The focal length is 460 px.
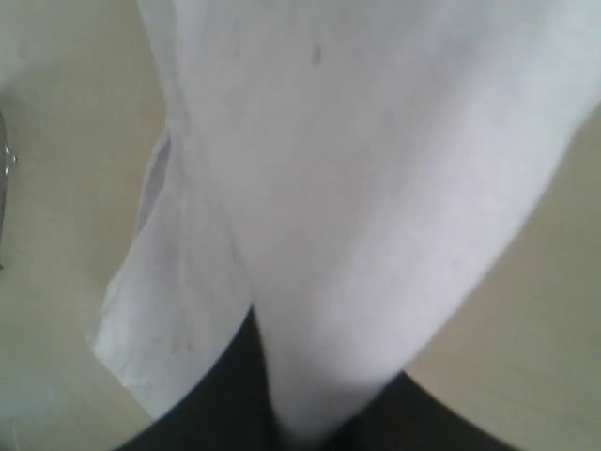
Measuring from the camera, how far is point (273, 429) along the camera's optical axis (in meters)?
0.063

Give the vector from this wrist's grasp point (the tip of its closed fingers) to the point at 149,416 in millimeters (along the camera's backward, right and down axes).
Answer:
(-211, -105, 117)

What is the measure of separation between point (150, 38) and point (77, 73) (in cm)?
10.8

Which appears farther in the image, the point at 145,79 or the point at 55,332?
the point at 55,332

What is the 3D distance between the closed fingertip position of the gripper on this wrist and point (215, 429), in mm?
58

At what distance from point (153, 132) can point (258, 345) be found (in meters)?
0.244

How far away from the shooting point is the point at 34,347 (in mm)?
472

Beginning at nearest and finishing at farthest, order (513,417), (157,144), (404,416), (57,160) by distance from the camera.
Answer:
(404,416)
(513,417)
(157,144)
(57,160)

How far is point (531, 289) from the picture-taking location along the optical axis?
152 millimetres

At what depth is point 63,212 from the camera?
40.7 centimetres

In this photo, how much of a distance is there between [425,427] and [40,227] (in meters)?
0.458

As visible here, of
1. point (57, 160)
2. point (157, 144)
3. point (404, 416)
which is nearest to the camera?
point (404, 416)

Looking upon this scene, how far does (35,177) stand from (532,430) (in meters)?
0.447

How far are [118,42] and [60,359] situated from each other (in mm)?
291

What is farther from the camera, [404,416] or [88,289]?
[88,289]

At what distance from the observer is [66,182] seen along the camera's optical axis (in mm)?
399

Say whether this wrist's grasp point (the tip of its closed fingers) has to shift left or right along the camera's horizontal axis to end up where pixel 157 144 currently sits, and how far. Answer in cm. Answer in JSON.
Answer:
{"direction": "left", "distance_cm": 9.2}

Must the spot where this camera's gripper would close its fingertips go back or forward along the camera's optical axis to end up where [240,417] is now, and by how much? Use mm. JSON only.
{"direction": "back", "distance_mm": 54}

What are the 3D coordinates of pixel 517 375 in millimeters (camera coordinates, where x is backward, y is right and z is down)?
(-154, 72, 56)

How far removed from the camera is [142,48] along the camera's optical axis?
30.6cm

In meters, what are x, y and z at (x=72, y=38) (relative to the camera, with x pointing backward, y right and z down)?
(-0.371, -0.180, -0.133)

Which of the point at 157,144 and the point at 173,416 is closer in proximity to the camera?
the point at 173,416

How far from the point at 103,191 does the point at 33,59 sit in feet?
0.551

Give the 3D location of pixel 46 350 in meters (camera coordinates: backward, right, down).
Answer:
(-0.451, -0.244, 0.140)

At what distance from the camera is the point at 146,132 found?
311mm

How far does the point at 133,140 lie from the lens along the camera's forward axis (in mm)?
322

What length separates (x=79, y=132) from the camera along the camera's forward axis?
14.81 inches
